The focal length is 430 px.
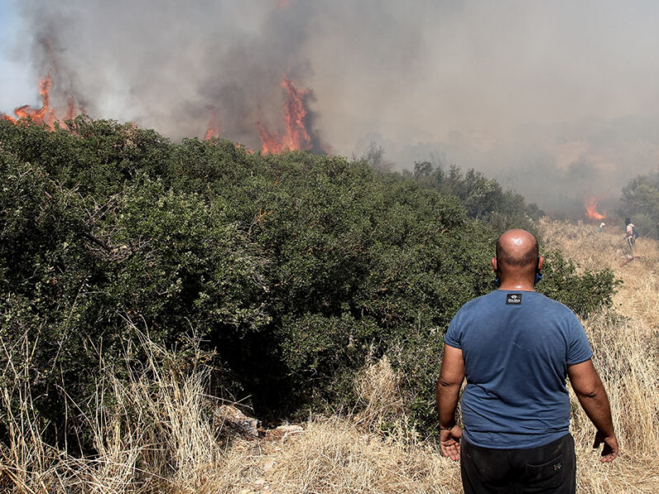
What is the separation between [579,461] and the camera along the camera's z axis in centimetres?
378

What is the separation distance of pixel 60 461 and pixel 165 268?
240 cm

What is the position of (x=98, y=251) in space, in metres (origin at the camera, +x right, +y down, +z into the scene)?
(-2.72, 0.06, 5.09)

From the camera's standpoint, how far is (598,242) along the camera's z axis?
2360 centimetres

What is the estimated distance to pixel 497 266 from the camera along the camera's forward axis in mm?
2387

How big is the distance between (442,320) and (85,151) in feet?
26.5

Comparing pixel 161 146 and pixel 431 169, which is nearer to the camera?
pixel 161 146

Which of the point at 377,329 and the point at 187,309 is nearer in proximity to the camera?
the point at 187,309

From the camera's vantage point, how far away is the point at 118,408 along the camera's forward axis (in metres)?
3.57

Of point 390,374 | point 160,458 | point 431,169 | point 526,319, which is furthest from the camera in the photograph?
point 431,169

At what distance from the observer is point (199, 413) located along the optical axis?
4.00 meters

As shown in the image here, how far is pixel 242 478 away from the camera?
3686 millimetres

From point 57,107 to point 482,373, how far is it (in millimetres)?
37488

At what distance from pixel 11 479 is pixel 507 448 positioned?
3241 millimetres

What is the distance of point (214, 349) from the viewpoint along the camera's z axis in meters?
5.28

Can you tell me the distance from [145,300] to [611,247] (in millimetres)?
25655

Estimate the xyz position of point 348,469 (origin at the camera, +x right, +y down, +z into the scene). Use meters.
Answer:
(0.18, 1.97, 3.77)

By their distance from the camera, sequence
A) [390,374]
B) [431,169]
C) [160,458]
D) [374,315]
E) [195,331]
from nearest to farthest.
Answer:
[160,458], [195,331], [390,374], [374,315], [431,169]

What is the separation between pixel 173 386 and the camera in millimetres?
4102

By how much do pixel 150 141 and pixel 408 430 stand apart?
969cm

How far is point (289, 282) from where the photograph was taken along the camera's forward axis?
673 cm

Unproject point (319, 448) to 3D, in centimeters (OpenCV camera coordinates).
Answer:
(-10, 197, 414)

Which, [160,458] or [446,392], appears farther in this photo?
[160,458]
